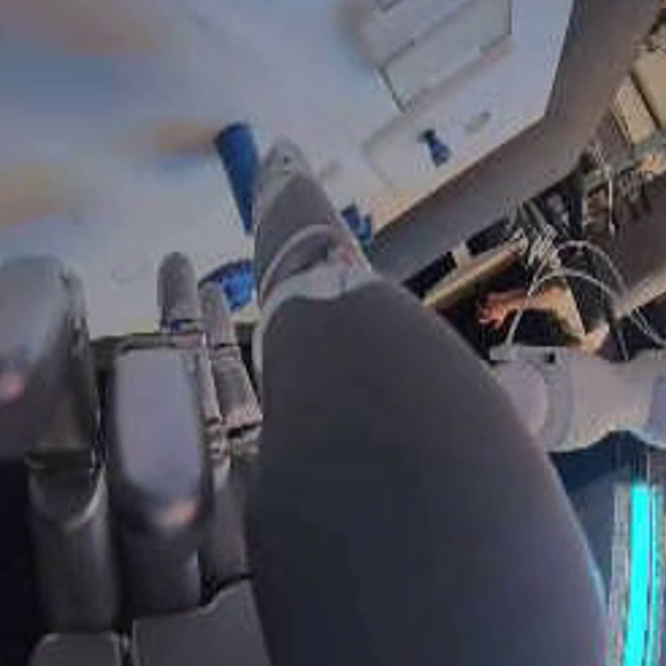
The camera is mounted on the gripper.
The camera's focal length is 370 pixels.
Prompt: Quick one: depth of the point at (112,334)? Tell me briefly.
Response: In camera coordinates, the point at (112,334) has a depth of 25.7 centimetres.

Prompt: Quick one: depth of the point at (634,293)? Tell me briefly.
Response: In camera coordinates, the point at (634,293) has a depth of 121.6 centimetres.

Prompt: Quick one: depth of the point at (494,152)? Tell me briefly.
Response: In camera coordinates, the point at (494,152) has a depth of 34.7 centimetres.

